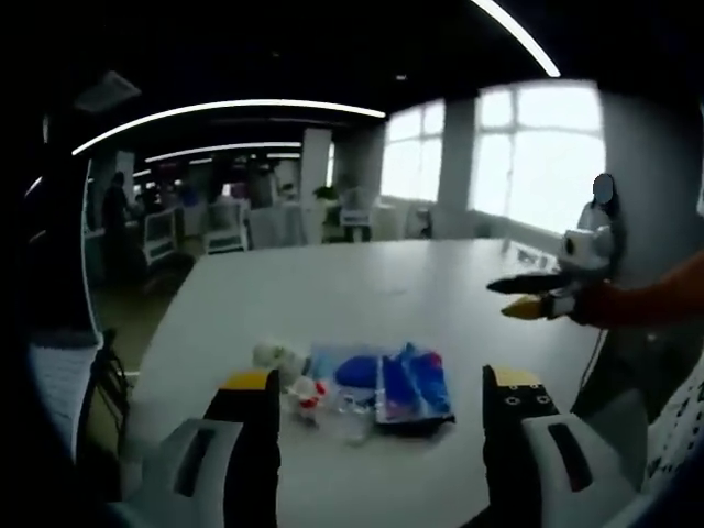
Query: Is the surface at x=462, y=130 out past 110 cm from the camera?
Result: Yes
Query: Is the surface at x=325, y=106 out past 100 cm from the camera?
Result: Yes
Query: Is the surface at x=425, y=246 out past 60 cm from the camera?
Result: Yes
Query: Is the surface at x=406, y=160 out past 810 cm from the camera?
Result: No
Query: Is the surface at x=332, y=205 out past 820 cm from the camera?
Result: No
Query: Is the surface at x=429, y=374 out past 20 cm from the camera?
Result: Yes
